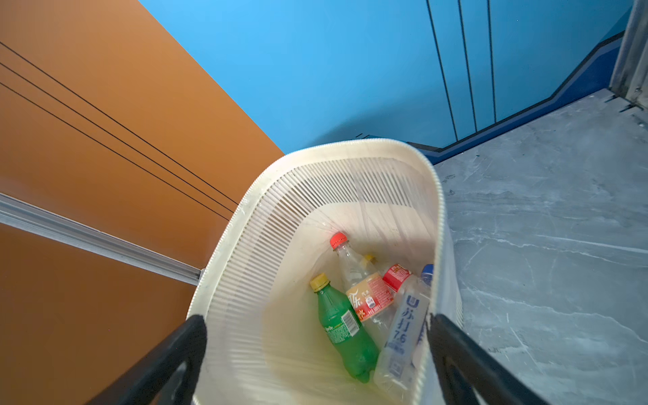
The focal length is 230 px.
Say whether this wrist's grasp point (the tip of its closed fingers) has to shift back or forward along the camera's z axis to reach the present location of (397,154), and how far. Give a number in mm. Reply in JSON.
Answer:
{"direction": "forward", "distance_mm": 112}

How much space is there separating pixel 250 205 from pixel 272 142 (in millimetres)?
200

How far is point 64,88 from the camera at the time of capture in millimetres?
372

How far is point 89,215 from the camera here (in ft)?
1.994

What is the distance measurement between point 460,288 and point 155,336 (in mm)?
838

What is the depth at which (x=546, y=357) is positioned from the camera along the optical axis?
28.7 centimetres

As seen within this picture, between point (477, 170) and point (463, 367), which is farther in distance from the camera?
point (477, 170)

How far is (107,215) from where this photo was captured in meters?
0.612

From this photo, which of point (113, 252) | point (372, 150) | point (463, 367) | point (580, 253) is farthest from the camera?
point (113, 252)

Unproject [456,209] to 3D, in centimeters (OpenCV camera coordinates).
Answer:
(27.0, 2.3, 43.8)

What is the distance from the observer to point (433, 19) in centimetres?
33.1

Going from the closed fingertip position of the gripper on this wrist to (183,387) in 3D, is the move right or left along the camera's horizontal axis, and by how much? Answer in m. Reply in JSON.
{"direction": "left", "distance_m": 0.046}

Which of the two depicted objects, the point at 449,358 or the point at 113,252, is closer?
the point at 449,358

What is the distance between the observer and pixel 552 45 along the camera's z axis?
365 mm

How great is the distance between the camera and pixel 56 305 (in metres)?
0.556

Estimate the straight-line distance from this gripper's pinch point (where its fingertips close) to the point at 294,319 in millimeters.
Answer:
284

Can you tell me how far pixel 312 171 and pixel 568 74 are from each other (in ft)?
1.606

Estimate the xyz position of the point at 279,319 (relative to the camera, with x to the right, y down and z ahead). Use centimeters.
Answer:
(-5.2, 16.7, 32.9)

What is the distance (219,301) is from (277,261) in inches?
3.75

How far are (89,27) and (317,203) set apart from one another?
393 millimetres

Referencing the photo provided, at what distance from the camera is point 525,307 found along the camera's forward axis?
0.318 metres

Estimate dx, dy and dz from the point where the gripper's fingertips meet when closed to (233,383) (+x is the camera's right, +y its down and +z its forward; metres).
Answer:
(-0.079, 0.119, 0.125)

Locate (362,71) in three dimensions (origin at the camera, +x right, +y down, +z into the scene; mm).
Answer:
(79, -195, 379)

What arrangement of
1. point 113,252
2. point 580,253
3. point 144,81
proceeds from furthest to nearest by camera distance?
point 113,252, point 144,81, point 580,253

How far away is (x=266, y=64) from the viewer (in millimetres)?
363

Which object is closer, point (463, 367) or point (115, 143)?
point (463, 367)

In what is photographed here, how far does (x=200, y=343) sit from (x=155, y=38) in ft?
1.326
